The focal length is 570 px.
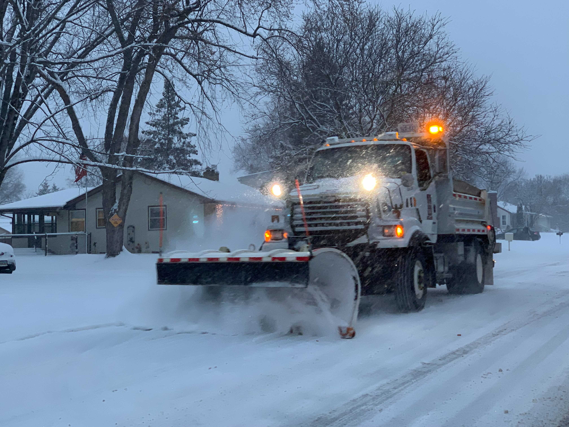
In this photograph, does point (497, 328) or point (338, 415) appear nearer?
point (338, 415)

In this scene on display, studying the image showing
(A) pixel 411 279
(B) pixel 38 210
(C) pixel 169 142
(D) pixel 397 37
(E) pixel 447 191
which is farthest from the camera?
(B) pixel 38 210

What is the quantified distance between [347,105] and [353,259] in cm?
1579

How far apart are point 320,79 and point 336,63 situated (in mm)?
836

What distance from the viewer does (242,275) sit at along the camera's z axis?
666 cm

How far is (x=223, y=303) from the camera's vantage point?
751 centimetres

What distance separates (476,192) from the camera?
11.6 meters

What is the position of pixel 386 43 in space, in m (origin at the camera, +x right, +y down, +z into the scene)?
(3.90, -6.52, 21.80)

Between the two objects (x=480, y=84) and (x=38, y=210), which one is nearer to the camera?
(x=480, y=84)

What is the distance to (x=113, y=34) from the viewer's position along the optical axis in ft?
47.4

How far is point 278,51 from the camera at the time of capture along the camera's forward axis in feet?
52.7

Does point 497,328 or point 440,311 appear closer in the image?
point 497,328

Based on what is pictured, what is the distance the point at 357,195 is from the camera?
7.81 metres

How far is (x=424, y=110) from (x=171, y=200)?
47.5ft

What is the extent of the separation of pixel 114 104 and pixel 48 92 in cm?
363

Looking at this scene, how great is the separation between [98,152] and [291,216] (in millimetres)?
6741

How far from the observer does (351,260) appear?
678 centimetres

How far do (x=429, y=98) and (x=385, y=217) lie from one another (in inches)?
612

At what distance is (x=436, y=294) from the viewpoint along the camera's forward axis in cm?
1134

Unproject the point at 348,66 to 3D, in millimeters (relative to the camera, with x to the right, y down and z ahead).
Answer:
(2471, -5646, 21875)

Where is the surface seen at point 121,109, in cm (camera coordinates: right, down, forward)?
(-585, -374, 2038)

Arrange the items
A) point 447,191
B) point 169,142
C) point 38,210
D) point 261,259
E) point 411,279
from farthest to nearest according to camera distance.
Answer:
point 38,210
point 169,142
point 447,191
point 411,279
point 261,259

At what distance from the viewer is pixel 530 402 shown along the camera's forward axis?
436 centimetres
